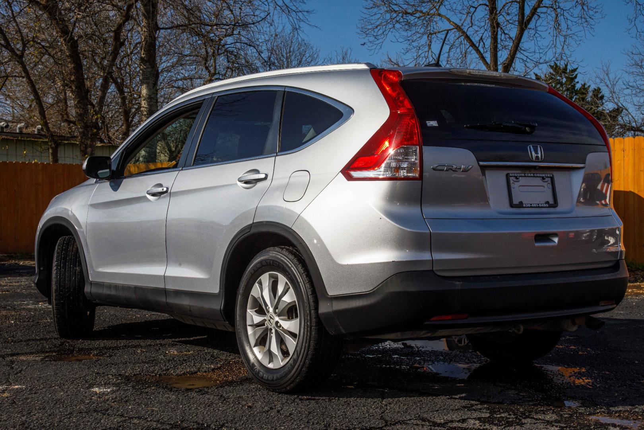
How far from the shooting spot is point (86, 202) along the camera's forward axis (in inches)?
222

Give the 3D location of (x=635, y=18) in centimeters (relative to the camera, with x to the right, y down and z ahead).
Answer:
(760, -475, 1733)

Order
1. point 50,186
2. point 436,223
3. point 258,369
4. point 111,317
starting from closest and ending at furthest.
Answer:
point 436,223, point 258,369, point 111,317, point 50,186

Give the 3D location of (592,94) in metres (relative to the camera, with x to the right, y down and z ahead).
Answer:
(8.90, -3.94, 23.53)

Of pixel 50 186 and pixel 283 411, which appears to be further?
pixel 50 186

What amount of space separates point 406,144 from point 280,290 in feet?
3.54

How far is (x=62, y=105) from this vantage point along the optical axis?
2542 centimetres

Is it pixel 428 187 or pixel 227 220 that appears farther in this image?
pixel 227 220

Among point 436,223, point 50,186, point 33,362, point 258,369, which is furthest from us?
point 50,186

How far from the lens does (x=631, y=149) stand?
11352 millimetres

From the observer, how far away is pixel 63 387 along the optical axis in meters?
4.20

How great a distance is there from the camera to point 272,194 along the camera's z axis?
12.9ft

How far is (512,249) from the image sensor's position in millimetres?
3539

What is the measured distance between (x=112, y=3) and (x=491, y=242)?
537 inches

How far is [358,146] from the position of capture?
3594 mm

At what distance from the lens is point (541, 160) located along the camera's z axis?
3.74m

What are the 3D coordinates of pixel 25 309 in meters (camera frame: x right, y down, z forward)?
(-3.08, 0.98, 7.44)

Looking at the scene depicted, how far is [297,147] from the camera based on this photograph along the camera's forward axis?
13.0ft

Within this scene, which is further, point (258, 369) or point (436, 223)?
point (258, 369)

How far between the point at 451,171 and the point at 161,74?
22.7 metres

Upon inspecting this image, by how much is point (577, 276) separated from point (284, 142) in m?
1.76

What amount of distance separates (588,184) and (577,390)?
1.19 meters

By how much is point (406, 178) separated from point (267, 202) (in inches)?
34.0
